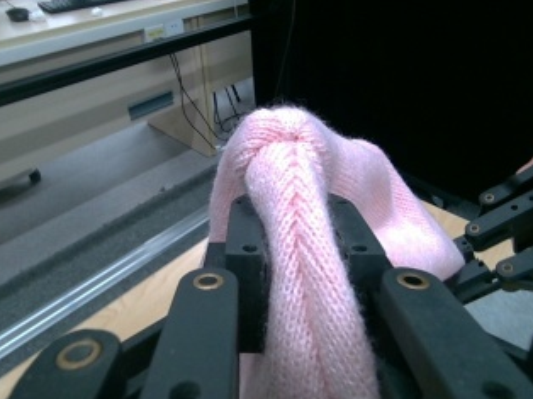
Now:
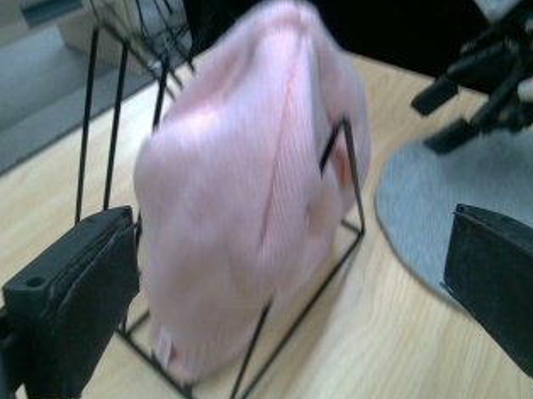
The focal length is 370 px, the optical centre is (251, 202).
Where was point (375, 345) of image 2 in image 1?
out of view
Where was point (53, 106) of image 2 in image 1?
[135, 179]
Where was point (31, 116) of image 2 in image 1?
[117, 186]
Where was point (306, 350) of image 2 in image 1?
out of view
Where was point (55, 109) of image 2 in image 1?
[136, 182]
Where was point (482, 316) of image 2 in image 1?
on the gripper
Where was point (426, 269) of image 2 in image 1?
hidden
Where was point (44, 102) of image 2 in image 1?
[128, 175]
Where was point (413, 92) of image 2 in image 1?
[453, 232]
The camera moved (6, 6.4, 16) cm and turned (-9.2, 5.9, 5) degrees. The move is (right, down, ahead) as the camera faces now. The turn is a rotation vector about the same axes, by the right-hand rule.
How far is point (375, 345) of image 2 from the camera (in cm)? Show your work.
Same point in image 1: out of view, so can't triangulate
Depth ≈ 26.0 cm
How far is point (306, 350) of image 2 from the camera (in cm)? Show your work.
Same point in image 1: out of view, so can't triangulate
Depth ≈ 25.9 cm
